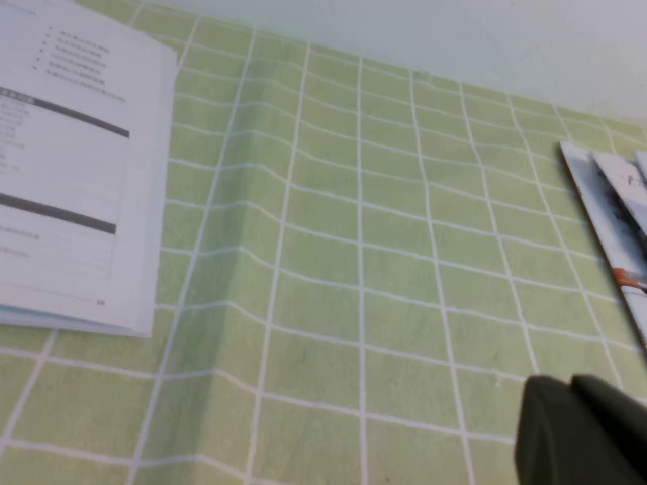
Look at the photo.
The distance from the camera to pixel (x=114, y=31) is 18.4 inches.
From the viewpoint of this photo, pixel (x=509, y=338) is 13.9 inches away.
Between pixel (x=445, y=88) and pixel (x=284, y=363), the one that comes first in depth is pixel (x=284, y=363).
Of pixel (x=378, y=87) and pixel (x=455, y=314), the camera is farther from pixel (x=378, y=87).
From pixel (x=445, y=88) to pixel (x=455, y=314) it is 11.9 inches.
The z-distance from the camera to pixel (x=66, y=239) is 12.0 inches.
The 3D distance between pixel (x=378, y=87) and pixel (x=66, y=239) comes to 13.1 inches.
